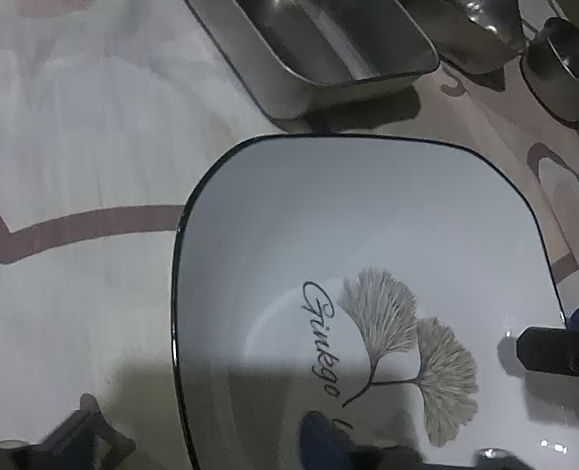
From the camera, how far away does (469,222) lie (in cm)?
23.3

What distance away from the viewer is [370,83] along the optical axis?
0.749ft

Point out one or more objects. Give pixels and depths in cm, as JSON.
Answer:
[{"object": "steel pans", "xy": [295, 5], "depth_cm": 29.5}]

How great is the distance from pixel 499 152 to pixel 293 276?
19.0 cm

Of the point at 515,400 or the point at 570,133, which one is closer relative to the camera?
the point at 515,400

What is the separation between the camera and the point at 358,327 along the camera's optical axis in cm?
21.4

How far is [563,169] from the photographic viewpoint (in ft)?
1.14

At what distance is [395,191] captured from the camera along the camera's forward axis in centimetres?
22.1

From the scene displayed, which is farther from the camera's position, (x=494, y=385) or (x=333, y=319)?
(x=494, y=385)

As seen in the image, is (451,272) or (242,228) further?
(451,272)

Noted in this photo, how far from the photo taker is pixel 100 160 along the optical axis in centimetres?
19.9

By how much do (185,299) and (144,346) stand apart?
0.122 ft

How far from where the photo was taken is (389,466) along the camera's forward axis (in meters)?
0.09

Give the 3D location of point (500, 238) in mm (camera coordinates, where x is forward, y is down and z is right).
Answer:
(233, -1, 103)

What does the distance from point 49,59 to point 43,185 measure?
0.07 m

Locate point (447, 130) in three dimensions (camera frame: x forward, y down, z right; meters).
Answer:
(0.299, -0.066, 0.098)

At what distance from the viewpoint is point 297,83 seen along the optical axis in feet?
0.70

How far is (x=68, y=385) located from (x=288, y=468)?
0.281 feet
